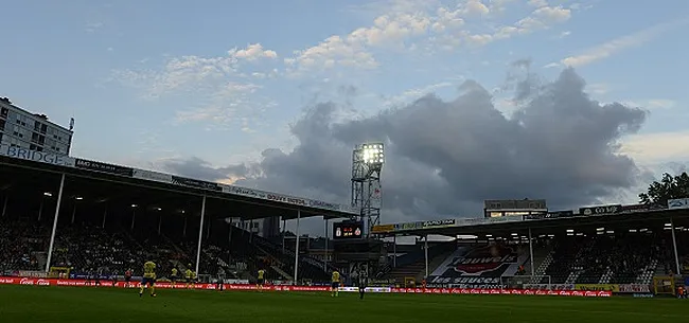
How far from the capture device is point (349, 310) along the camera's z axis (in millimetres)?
18375

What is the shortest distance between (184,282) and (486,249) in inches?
1584

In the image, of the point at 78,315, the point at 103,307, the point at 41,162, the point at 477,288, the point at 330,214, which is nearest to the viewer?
the point at 78,315

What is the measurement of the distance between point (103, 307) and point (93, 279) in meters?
31.6

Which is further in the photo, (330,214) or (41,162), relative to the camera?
(330,214)

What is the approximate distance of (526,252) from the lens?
223 feet

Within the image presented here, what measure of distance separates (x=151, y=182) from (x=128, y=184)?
111 inches

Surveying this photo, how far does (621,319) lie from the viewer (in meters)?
16.1

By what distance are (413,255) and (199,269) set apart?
30.6m

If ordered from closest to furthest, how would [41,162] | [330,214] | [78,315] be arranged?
[78,315], [41,162], [330,214]

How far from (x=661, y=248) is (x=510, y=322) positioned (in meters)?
53.6

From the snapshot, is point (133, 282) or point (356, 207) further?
point (356, 207)

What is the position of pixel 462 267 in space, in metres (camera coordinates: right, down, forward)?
(15.23, 13.66, 68.12)

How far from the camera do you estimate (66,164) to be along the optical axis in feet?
144

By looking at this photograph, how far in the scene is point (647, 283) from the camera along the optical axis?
51.2 meters

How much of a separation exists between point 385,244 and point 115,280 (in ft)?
120

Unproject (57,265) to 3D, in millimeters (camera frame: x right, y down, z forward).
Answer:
(-27350, 9909, 50438)

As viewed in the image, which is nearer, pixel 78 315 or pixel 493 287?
pixel 78 315

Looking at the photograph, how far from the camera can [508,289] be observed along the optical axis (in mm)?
53781

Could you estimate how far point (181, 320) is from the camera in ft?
41.1

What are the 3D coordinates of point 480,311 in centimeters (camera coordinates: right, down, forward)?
(488, 539, 1894)

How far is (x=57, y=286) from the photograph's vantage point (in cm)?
3597

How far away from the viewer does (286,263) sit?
2771 inches
